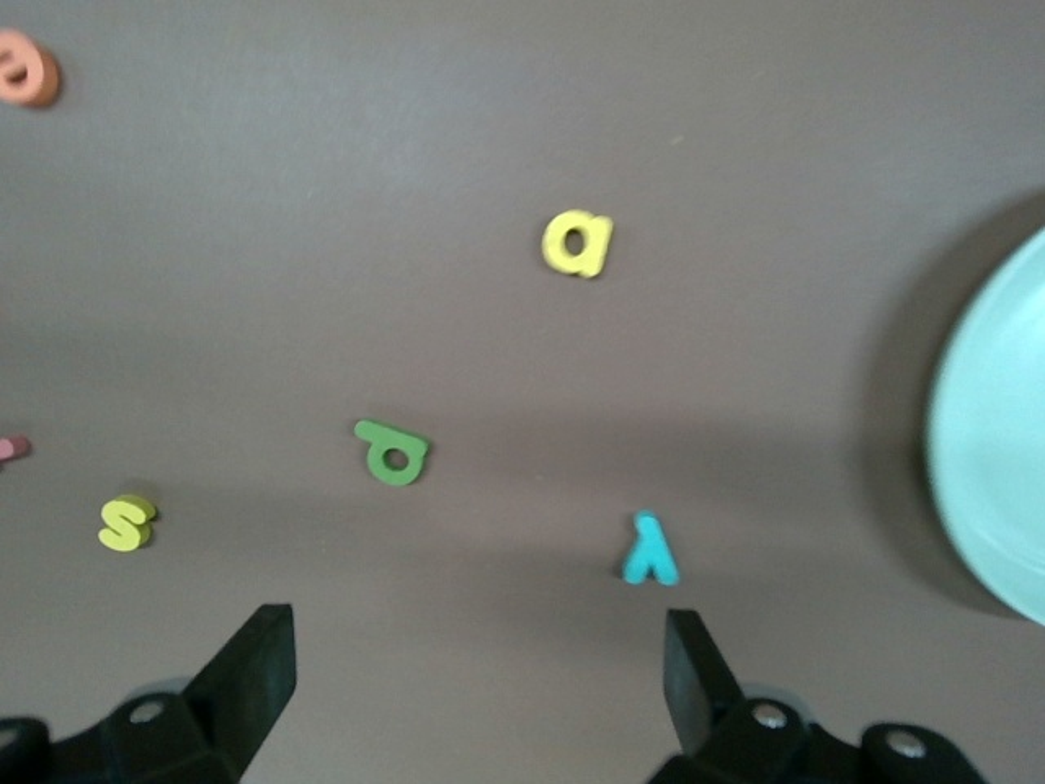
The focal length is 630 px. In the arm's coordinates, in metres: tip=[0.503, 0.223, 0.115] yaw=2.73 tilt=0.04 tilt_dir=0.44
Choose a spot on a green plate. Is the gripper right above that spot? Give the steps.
Green plate: at (1000, 459)
Spot straight below the gripper: (507, 486)
Error right in the image ≈ 0.214 m
Error up in the image ≈ 0.013 m
Image right, in the arm's axes = (cos(yaw), sin(yaw)) = (cos(2.73), sin(2.73)) = (-0.916, 0.400)
Image up, in the arm's axes = (-sin(yaw), cos(yaw)) = (-0.400, -0.916)
Move = error right × image right + error up × image up = 0.214 × (-0.916, 0.400) + 0.013 × (-0.400, -0.916) = (-0.201, 0.074) m
Target = tip + move = (0.503, 0.223) + (-0.201, 0.074) = (0.302, 0.297) m
Distance to move = √((-0.201)² + 0.074²) = 0.214 m
Lined up (within 0.02 m)? 0.214 ≥ 0.02, so no
